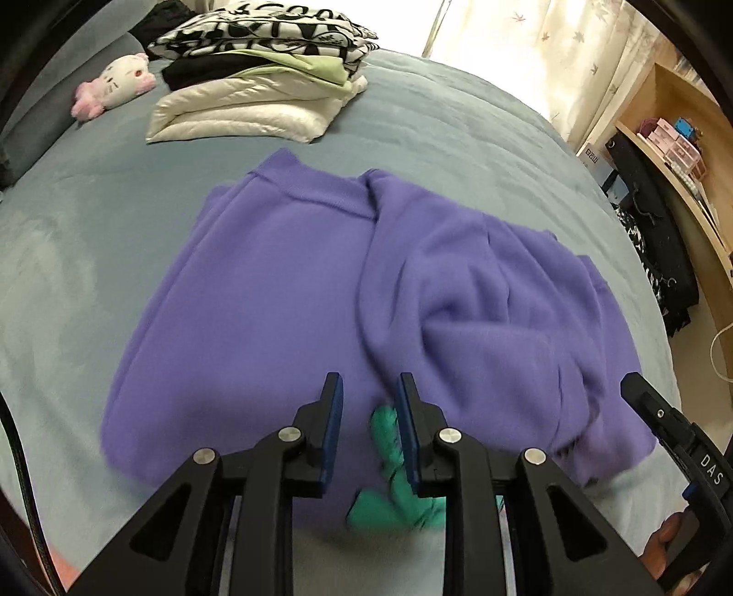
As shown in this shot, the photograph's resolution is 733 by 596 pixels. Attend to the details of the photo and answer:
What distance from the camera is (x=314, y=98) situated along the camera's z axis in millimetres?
294

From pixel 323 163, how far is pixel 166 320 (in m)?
0.26

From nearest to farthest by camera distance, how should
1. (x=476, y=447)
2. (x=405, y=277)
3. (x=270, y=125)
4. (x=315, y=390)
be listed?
1. (x=476, y=447)
2. (x=315, y=390)
3. (x=405, y=277)
4. (x=270, y=125)

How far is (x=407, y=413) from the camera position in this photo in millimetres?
89

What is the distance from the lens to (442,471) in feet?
0.22

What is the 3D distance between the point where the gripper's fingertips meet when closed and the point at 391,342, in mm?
30

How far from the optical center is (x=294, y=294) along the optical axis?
179 millimetres

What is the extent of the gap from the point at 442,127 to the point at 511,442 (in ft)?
1.71

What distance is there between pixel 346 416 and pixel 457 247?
0.16 meters

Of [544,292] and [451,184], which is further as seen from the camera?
[451,184]

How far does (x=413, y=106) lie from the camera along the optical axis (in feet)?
1.49

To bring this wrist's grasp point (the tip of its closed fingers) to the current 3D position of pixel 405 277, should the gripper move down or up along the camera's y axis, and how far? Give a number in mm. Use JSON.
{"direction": "up", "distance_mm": 55}

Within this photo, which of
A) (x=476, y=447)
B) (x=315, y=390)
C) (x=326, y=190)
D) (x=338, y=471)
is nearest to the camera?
(x=476, y=447)

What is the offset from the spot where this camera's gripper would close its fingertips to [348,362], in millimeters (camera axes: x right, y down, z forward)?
(-9, -5, 31)

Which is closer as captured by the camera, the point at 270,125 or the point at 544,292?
the point at 544,292

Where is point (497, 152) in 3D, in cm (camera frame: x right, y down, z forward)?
(25.9, -30.7, 44.2)

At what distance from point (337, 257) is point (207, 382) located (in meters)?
0.12

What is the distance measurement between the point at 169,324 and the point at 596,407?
12.10 inches

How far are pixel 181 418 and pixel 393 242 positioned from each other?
0.18 metres

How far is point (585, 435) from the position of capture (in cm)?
14.6

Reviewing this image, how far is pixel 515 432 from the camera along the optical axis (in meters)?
0.13

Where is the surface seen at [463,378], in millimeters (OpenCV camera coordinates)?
(51, 35, 136)

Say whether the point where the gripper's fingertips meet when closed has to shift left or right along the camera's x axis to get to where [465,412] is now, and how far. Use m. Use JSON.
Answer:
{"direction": "right", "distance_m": 0.052}

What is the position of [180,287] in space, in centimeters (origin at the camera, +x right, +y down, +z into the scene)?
(-11.3, -1.4, 14.6)

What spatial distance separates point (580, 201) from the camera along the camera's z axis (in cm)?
46.4

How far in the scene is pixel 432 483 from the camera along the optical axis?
6.4 cm

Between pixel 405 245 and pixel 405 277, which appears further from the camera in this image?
pixel 405 245
